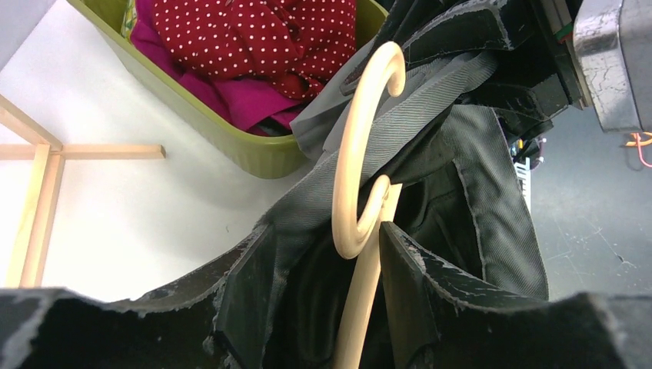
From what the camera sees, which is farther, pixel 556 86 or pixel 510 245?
pixel 510 245

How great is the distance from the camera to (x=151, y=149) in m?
0.47

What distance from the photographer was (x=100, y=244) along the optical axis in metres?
0.43

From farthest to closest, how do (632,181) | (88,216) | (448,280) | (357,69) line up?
(632,181), (88,216), (357,69), (448,280)

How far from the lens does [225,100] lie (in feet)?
1.32

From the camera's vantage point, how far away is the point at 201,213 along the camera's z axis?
0.47m

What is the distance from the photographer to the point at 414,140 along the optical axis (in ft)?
0.49

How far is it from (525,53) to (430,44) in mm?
41

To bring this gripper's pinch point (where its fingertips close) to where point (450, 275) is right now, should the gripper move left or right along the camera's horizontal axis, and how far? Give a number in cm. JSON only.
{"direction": "right", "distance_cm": 3.3}

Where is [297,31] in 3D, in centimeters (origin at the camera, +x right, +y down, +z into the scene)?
(-3.8, -17.4, 37.3)

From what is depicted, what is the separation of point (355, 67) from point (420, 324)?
175 mm

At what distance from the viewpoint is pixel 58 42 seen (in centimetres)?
52.4

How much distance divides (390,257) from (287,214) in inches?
1.86

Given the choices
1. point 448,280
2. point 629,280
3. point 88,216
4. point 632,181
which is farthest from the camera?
point 632,181

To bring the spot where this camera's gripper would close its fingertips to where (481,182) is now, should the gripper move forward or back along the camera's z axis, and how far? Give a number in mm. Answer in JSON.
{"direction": "forward", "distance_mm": 83}

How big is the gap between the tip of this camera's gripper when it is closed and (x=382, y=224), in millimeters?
26

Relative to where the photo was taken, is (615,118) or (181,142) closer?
(615,118)

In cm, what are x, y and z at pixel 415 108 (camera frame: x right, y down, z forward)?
(3.5, -3.2, 13.9)

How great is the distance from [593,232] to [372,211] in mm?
640

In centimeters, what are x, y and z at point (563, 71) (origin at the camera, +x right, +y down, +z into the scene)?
(9.3, -4.6, 13.2)

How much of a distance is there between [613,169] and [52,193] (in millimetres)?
946

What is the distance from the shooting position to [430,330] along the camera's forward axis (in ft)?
0.24

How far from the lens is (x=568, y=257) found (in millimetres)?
556

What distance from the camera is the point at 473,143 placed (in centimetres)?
22.8

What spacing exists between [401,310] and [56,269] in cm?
48.9

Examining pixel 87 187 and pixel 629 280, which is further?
pixel 629 280

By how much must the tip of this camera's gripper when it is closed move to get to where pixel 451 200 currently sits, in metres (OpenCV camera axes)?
(0.090, -0.008, 0.094)
